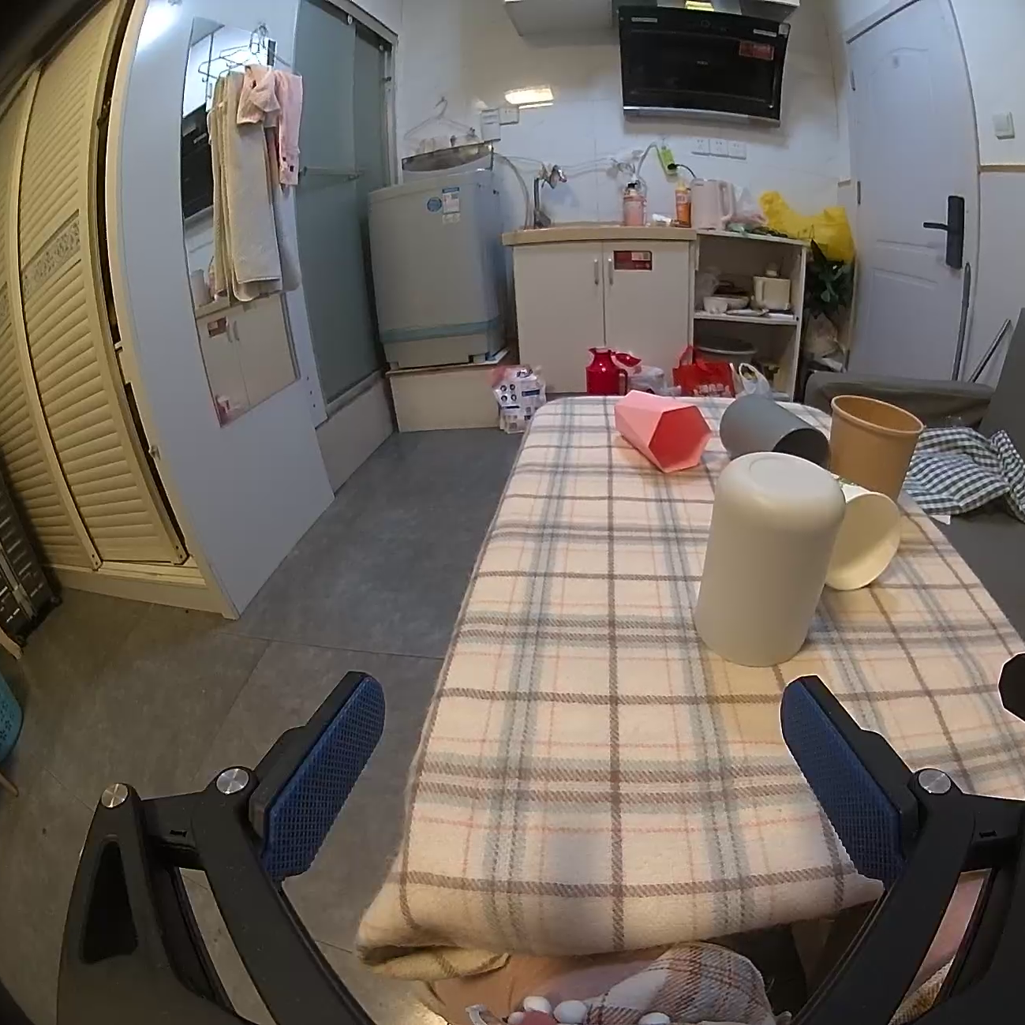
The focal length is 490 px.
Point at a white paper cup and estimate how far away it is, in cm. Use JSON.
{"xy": [868, 539], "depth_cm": 29.4}
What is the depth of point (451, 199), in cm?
144.4
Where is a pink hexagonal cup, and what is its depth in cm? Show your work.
Position in the image: (671, 432)
Opposite edges: (641, 451), (684, 401)
Span in pixels = sqrt((684 - 641)^2 + (451 - 401)^2) = 66 px
True span ≈ 6.2 cm
Depth = focal length * true span / span in pixels = 490 * 6.2 / 66 = 46.0 cm
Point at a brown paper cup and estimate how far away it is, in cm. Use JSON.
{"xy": [873, 435], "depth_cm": 33.4}
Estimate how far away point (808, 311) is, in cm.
186.1
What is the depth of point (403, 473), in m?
1.664
